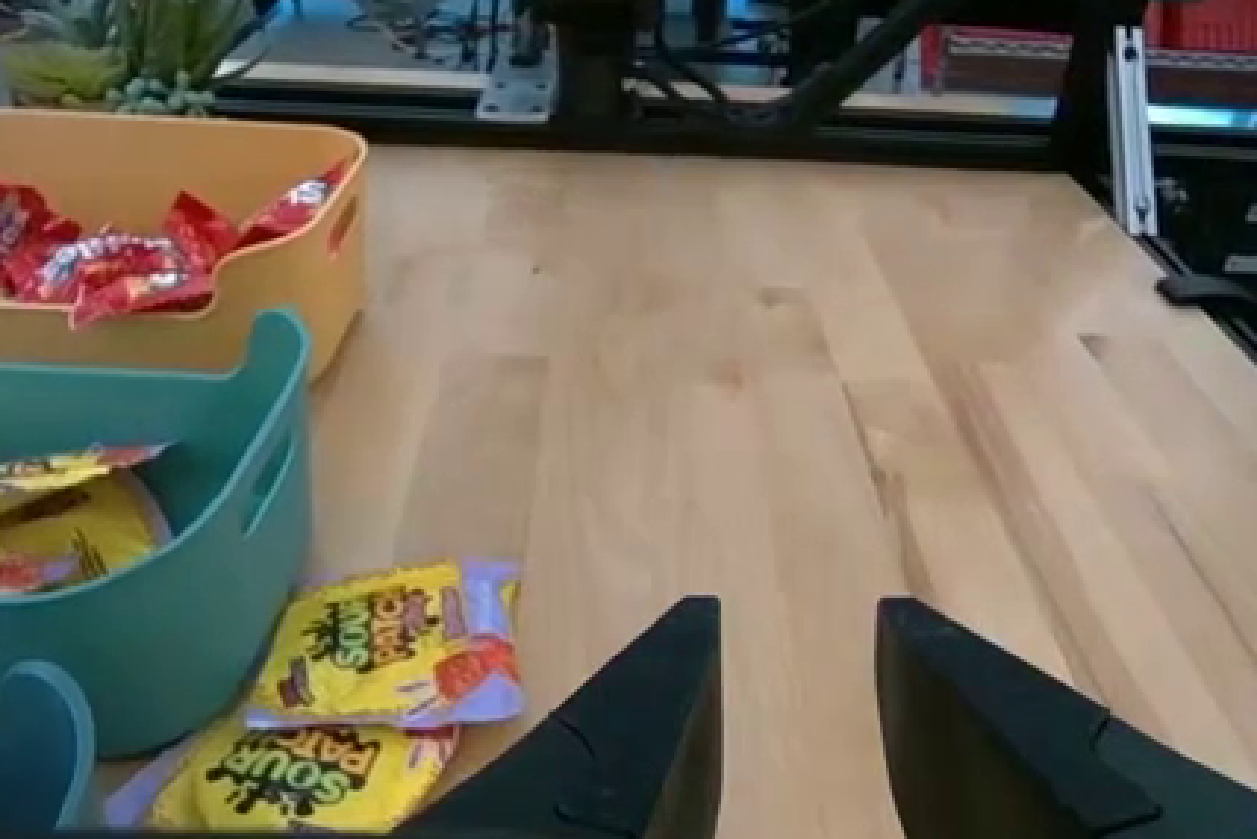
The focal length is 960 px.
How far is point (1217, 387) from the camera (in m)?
0.491
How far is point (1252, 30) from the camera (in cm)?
308.4
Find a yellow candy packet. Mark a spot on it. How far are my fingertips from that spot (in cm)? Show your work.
Where the fingertips would meet: pixel (817, 639), depth ≈ 11.0 cm
Yellow candy packet: pixel (390, 649), depth ≈ 29.6 cm
Ahead = object depth − fingertip depth = 29.6 − 11.0 = 18.6 cm
Right of the fingertips ≈ -11.6 cm
Down from the fingertips ≈ 3.6 cm
Total distance = √(ahead² + right² + down²) = √(18.6² + (-11.6)² + 3.6²) = 22.2 cm
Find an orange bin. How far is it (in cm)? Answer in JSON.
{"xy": [110, 166], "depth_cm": 46.0}
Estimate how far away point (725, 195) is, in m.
0.640
